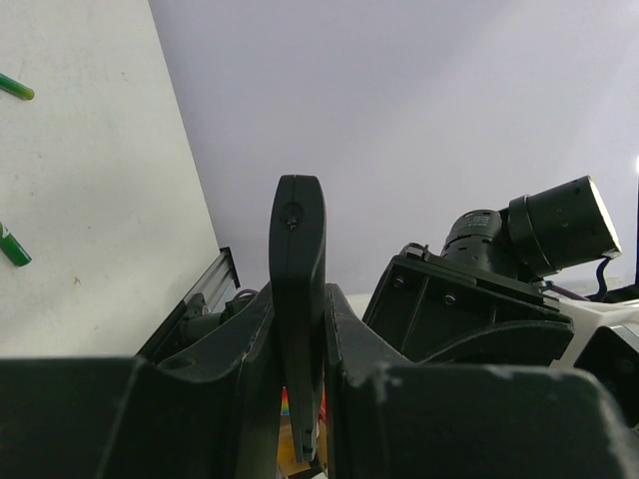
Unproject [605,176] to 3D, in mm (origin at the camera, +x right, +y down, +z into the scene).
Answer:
(591, -139, 795)

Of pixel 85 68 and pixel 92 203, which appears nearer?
pixel 92 203

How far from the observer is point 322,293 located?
0.099m

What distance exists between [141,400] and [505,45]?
858 mm

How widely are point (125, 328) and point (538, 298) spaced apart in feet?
1.302

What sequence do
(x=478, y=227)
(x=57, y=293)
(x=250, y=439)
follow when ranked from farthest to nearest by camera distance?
(x=57, y=293), (x=478, y=227), (x=250, y=439)

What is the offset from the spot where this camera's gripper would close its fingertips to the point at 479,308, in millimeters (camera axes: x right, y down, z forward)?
(95, 19, 68)

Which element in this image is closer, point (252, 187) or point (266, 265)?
point (252, 187)

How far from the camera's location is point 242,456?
68 millimetres

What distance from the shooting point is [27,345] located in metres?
0.295

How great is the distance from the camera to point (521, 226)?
27.2 cm

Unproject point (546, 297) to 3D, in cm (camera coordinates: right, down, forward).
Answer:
(12.8, 3.0, 21.7)

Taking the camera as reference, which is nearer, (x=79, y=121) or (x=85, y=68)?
(x=79, y=121)

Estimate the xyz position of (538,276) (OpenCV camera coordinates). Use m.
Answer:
(0.164, 0.024, 0.289)

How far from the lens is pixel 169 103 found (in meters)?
0.676

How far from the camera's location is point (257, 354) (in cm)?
8.1

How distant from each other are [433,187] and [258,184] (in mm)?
355

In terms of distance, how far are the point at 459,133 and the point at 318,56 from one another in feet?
1.013

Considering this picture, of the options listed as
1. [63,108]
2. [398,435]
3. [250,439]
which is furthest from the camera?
[63,108]

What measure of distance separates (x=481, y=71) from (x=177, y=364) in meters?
0.813

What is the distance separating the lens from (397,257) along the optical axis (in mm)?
234

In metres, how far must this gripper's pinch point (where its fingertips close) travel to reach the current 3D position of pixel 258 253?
0.700

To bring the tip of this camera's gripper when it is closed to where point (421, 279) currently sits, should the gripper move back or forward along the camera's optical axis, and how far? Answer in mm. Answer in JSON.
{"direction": "forward", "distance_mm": 75}

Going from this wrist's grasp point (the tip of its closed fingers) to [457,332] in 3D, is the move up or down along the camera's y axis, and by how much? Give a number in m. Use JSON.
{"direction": "down", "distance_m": 0.031}

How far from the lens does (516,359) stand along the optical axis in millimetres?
211

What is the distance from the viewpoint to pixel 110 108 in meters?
0.479

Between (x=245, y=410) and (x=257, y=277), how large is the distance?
2.623 feet
